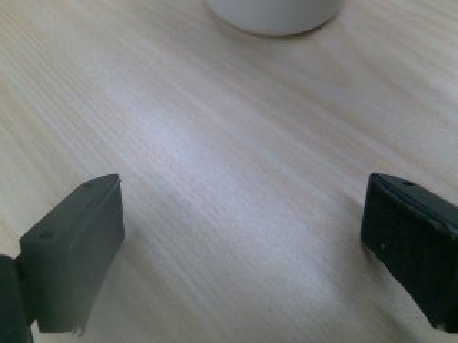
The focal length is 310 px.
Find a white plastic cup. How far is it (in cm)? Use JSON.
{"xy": [262, 17], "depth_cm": 12.9}
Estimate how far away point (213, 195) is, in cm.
11.2
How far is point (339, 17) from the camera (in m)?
0.144
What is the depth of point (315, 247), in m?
0.103
